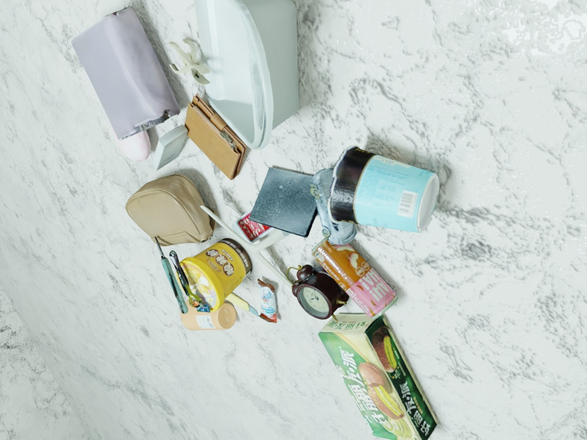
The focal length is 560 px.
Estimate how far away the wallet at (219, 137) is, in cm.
97.4
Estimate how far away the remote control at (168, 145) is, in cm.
104.4
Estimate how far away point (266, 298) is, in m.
1.121
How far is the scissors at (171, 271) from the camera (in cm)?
114.0
